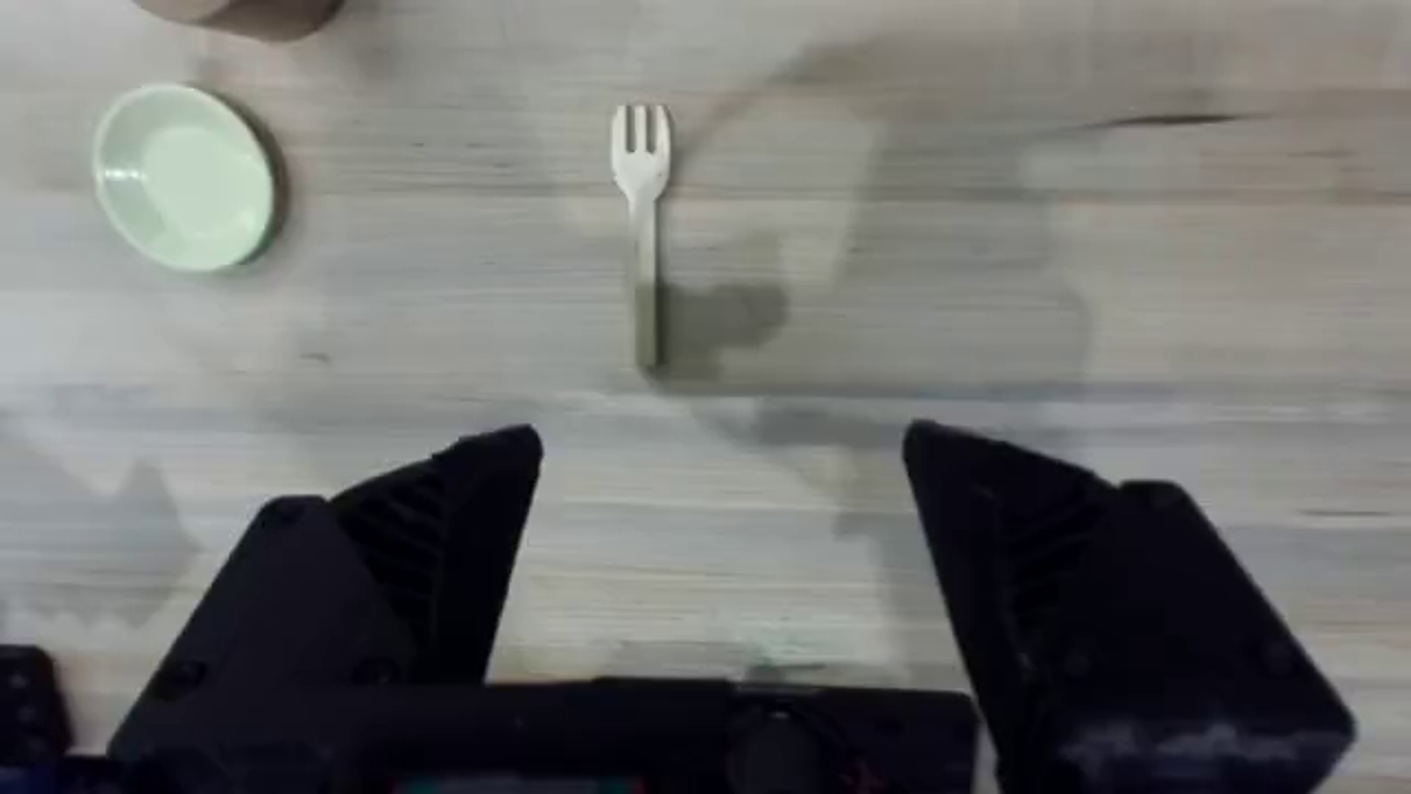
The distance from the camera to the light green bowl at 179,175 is 36 centimetres.
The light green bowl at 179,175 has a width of 8 centimetres.
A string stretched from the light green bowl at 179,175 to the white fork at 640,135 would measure 21 centimetres.
